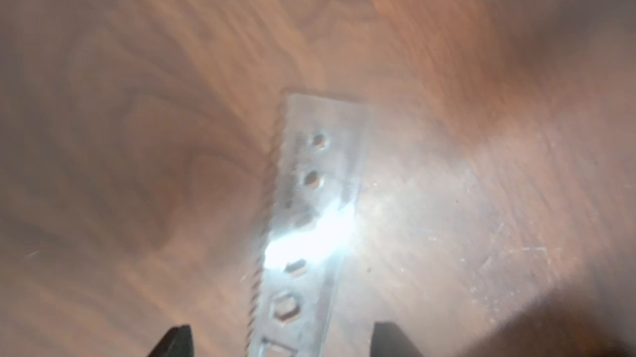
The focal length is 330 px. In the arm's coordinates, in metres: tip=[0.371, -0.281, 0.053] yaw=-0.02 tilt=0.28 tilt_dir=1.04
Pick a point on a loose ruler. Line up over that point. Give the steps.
Loose ruler: pixel (302, 254)
Where the gripper would land: (273, 254)
Error right in the picture ≈ 0.011 m
Error up in the picture ≈ -0.001 m
Picture right, in the arm's axes = (cos(yaw), sin(yaw)) = (cos(-0.02), sin(-0.02)) = (1.000, -0.020)
Picture up, in the arm's axes = (-sin(yaw), cos(yaw)) = (0.020, 1.000)
Move = error right * picture right + error up * picture up = 0.011 * (1.000, -0.020) + (-0.001) * (0.020, 1.000) = (0.011, -0.001) m
Target = tip + move = (0.371, -0.281) + (0.011, -0.001) = (0.382, -0.282) m
Length of the move = sqrt(0.011^2 + (-0.001)^2) = 0.011 m
Lined up to begin with (within 0.02 m)? 0.011 < 0.02, so yes
